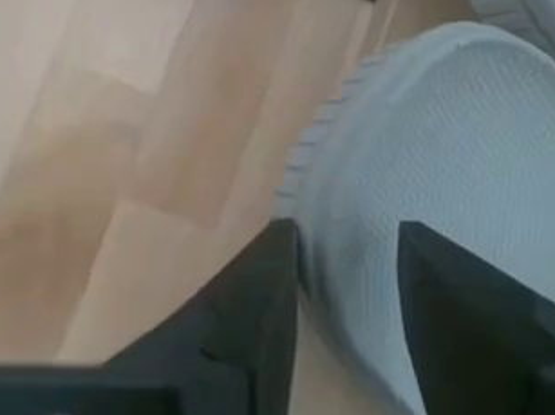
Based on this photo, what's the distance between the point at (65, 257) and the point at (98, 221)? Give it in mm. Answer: 20 millimetres
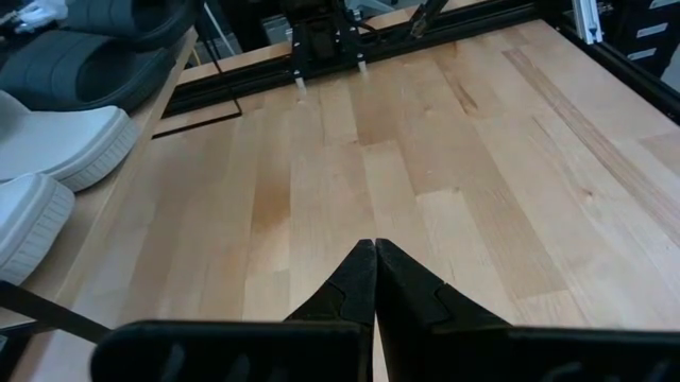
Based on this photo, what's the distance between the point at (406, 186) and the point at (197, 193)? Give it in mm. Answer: 275 millimetres
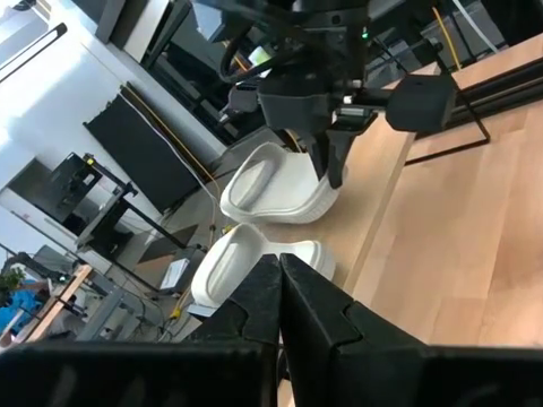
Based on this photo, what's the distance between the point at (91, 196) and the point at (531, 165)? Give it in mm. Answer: 3507 millimetres
